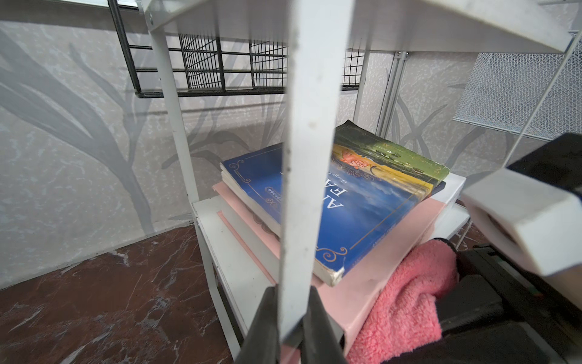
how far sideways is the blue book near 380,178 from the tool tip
It's 9.2 centimetres to the right.
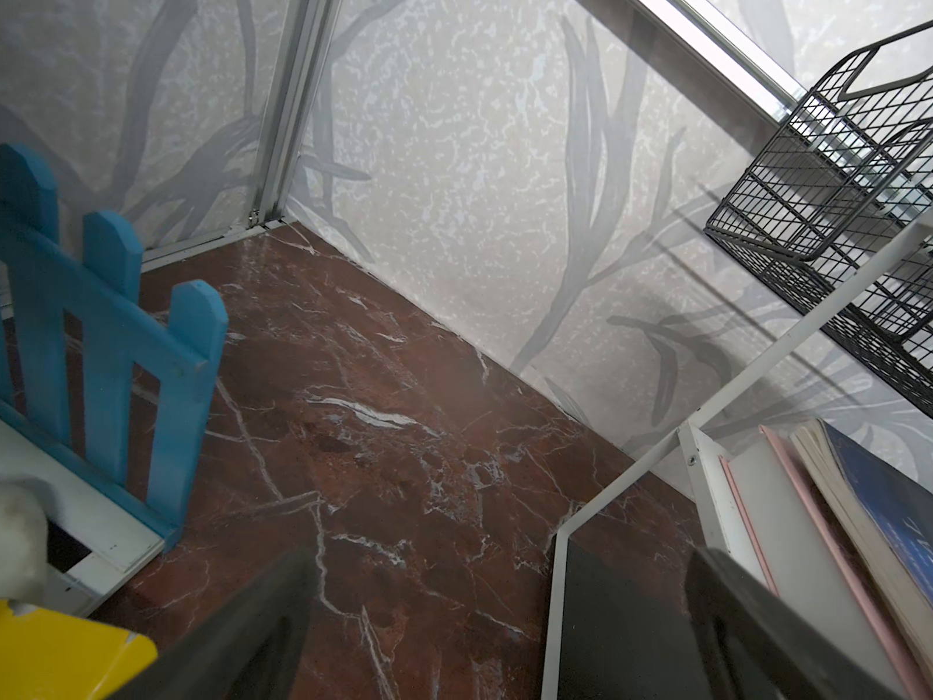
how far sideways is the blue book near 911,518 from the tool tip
It's 22.4 centimetres to the right.
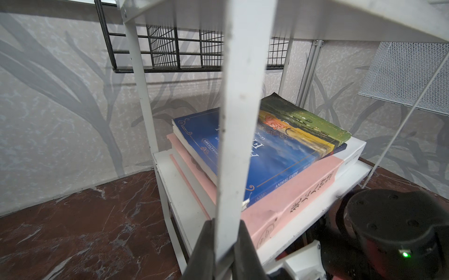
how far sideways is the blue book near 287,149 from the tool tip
It's 7.6 centimetres to the right.
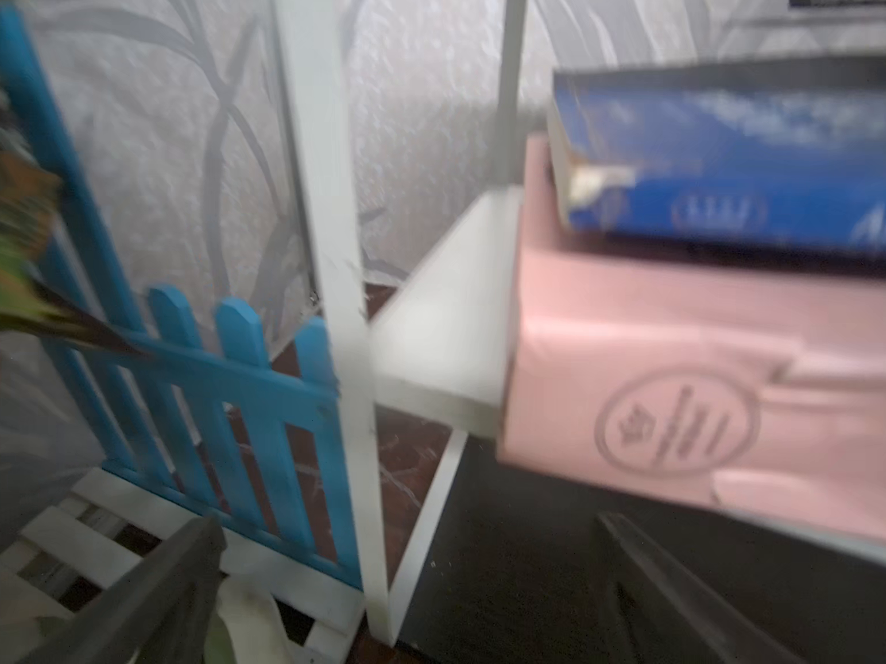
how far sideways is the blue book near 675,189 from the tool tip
It's 5.5 centimetres to the right.
